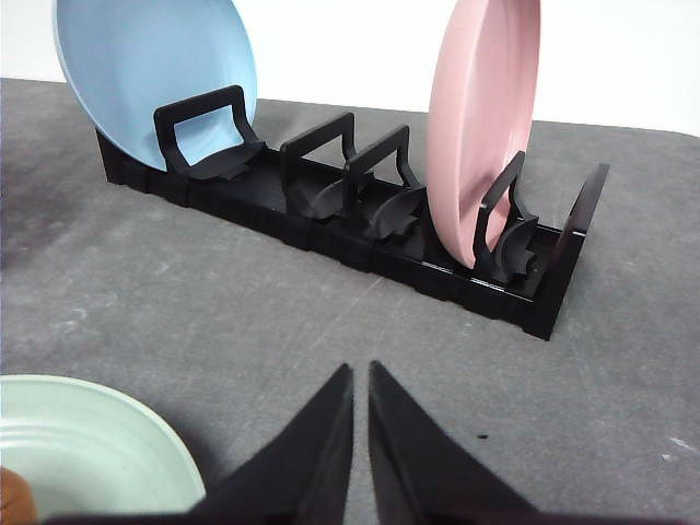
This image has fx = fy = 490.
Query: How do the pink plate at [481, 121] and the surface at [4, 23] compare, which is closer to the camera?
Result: The pink plate at [481, 121]
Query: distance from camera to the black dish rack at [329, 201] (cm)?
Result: 40.4 cm
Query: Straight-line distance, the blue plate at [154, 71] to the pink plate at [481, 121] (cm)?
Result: 28.7 cm
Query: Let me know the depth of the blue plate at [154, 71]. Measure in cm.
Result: 43.9 cm
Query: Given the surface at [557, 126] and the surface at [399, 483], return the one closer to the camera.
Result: The surface at [399, 483]
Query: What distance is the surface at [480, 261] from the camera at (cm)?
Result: 32.2 cm
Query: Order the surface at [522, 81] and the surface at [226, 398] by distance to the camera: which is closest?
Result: The surface at [226, 398]
